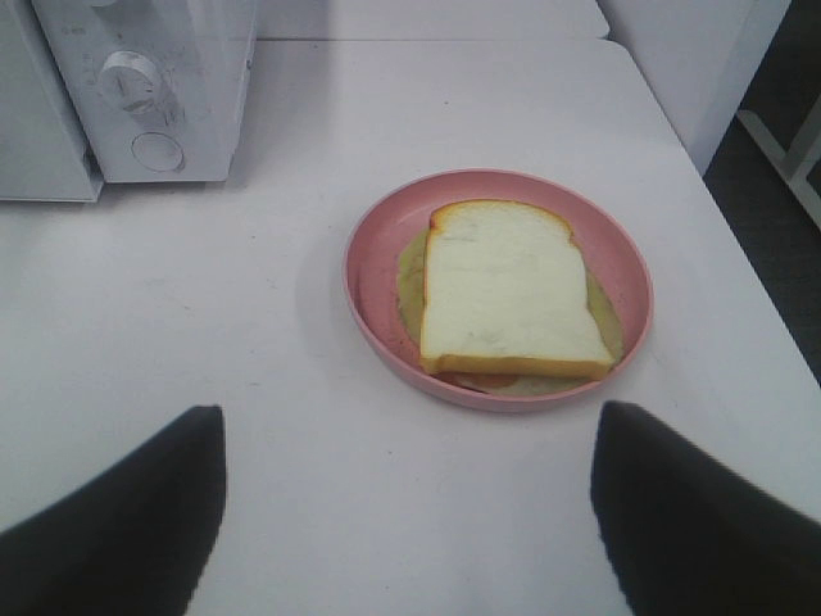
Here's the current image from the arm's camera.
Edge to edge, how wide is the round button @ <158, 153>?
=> Around 3.6 cm, I'd say.
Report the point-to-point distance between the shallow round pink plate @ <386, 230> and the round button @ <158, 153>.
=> 17.9 cm or so.
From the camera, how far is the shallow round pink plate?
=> About 48.1 cm.
